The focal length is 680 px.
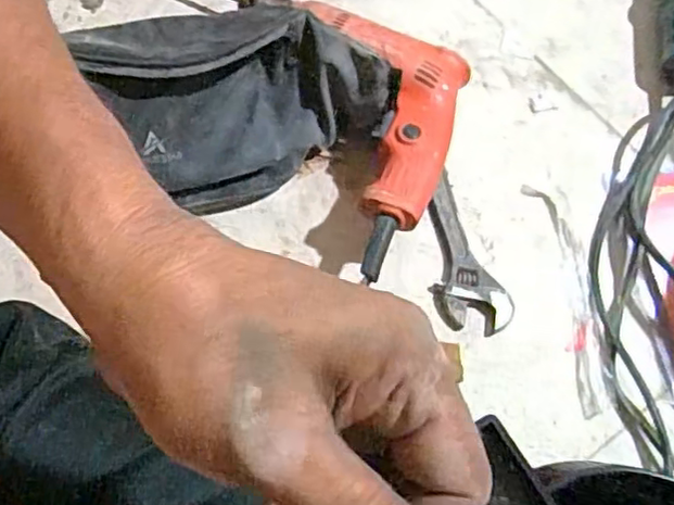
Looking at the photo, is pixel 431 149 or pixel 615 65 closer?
pixel 431 149

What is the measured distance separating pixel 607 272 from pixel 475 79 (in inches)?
7.95

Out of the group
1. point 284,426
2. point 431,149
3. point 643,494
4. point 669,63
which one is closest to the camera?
point 284,426

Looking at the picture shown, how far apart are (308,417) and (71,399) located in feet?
0.811

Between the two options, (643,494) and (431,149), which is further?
(431,149)

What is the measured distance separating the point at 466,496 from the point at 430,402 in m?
0.029

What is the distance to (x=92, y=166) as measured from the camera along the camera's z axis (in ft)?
0.669

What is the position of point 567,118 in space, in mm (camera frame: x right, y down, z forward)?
(202, -120, 623)

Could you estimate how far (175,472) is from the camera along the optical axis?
0.357m

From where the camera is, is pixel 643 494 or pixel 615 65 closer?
pixel 643 494

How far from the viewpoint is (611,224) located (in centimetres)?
59.7

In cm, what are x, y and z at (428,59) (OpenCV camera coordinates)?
(7.5, -16.1, 56.6)

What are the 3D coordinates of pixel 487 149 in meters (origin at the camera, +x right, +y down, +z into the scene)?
(0.132, -0.092, 0.615)

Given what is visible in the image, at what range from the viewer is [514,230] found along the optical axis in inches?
22.78

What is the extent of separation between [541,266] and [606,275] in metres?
0.054

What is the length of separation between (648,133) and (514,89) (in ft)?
0.380

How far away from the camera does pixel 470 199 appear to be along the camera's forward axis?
0.600m

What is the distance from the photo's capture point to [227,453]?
0.176m

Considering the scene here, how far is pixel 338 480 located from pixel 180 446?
0.042 metres

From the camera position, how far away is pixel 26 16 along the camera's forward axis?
0.814 ft

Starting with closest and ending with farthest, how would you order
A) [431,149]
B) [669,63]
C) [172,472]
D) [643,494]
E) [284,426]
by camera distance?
[284,426], [643,494], [172,472], [431,149], [669,63]

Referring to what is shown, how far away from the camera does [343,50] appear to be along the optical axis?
537mm

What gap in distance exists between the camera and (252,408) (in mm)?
176
